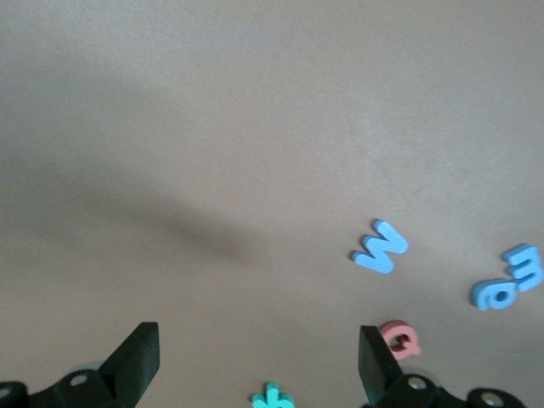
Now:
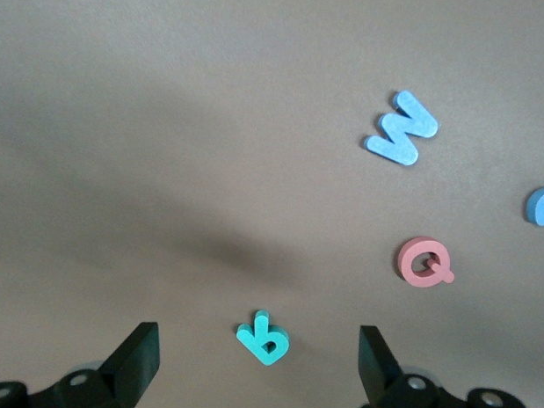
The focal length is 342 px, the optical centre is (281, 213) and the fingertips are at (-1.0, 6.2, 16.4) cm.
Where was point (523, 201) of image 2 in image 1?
[469, 292]
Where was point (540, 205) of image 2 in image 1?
[482, 296]
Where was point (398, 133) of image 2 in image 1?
[378, 251]
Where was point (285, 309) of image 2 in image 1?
[289, 379]
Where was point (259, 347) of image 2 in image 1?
out of view
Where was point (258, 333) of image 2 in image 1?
[270, 402]
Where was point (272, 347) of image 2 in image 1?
out of view
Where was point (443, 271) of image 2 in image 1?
[412, 347]
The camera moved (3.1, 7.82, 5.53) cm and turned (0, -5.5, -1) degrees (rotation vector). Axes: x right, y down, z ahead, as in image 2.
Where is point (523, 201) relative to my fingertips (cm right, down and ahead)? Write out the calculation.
In image 1: (469, 292)
Lens distortion: small
Corrected for the turn = (469, 292) rotated by (0, 5.5, 1) degrees = (513, 301)
Shift in y = 301 - 201 = 100 px
Pixels from centre = 301 - 213 = 88 px
Depth = (focal length * move down - pixels from centre * move ahead) / shift = (342 * 7.82 - 88 * 5.53) / 100 = (2674.44 - 486.64) / 100 = 2187.8 / 100 = 21.9 cm
Right of the camera ≈ 15.7 cm
Down from the camera ≈ -0.7 cm
Offset = (right, down, depth) - fingertips = (15.7, -0.7, 21.9) - (-1.0, 6.2, 16.4) = (16.7, -6.9, 5.5) cm
Between the fingers? no
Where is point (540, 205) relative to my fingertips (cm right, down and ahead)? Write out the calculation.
In image 1: (482, 296)
Lens distortion: small
Corrected for the turn = (482, 296) rotated by (0, 5.5, 1) degrees = (527, 305)
Shift in y = 305 - 205 = 100 px
Pixels from centre = 305 - 213 = 92 px
Depth = (focal length * move down - pixels from centre * move ahead) / shift = (342 * 7.82 - 92 * 5.53) / 100 = (2674.44 - 508.76) / 100 = 2165.68 / 100 = 21.7 cm
Right of the camera ≈ 16.7 cm
Down from the camera ≈ -0.5 cm
Offset = (right, down, depth) - fingertips = (16.7, -0.5, 21.7) - (-1.0, 6.2, 16.4) = (17.7, -6.7, 5.3) cm
Between the fingers? no
